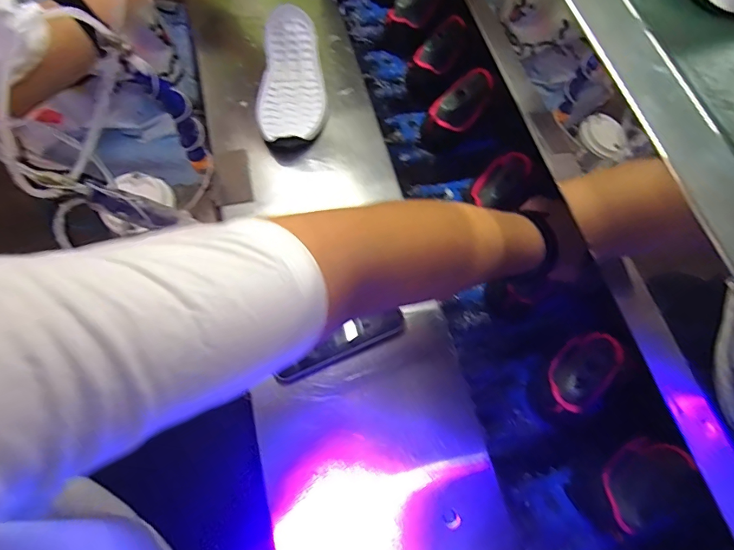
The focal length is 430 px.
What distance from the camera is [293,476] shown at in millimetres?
621

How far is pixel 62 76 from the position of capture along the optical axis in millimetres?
491

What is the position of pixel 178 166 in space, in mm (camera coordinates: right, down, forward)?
(-325, -189, 772)

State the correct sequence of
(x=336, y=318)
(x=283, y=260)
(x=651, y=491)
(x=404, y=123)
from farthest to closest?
1. (x=404, y=123)
2. (x=651, y=491)
3. (x=336, y=318)
4. (x=283, y=260)

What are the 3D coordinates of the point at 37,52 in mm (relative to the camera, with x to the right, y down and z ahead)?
(-324, -220, 448)

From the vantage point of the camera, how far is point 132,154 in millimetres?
747

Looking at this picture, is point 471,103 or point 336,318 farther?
point 471,103

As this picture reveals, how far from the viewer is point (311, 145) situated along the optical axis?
63.8cm

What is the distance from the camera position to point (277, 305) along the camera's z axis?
22.7 centimetres

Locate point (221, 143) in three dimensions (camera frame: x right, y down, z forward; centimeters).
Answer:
(-21.0, -19.2, 64.4)

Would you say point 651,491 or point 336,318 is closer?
point 336,318

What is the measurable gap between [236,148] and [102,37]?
8.29 inches

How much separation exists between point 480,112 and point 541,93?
0.38m

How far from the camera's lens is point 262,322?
0.735 feet

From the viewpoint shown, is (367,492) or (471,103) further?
(367,492)

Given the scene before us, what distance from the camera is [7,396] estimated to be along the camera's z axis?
143 mm

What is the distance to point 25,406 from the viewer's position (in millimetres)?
147

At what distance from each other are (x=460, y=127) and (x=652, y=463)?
0.51 m

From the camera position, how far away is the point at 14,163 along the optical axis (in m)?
0.41

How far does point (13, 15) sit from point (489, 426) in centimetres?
64.3

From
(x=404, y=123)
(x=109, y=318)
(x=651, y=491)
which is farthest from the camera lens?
(x=404, y=123)

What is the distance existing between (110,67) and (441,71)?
1.609ft

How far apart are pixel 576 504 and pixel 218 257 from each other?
51.0cm
